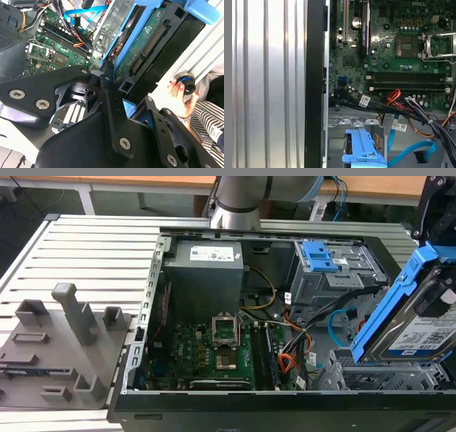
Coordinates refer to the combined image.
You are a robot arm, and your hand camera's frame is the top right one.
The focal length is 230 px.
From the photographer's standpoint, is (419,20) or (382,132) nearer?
(382,132)

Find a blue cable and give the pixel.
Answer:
(408, 148)

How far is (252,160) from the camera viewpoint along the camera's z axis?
17.25 inches

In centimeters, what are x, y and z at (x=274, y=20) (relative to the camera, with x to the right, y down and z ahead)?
(-13.8, -12.6, 45.8)

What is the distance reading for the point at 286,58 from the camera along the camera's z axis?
1.493 ft

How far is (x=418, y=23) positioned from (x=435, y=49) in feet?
0.194

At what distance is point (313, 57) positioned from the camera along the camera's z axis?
27.4 centimetres

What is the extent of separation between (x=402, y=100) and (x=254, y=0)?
1.140 feet

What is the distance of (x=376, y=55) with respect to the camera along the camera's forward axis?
43.5 centimetres

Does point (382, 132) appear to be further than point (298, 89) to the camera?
No

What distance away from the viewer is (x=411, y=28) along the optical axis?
0.437 metres

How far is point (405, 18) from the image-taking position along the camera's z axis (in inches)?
17.31

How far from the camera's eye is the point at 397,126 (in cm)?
38.5

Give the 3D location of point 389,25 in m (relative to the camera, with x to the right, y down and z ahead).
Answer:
(0.087, -0.111, 0.437)

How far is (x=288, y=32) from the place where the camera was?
0.457 m

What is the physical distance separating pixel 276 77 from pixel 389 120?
235 millimetres

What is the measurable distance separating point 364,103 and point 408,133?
0.474 feet

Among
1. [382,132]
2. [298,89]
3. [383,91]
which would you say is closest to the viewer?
[382,132]
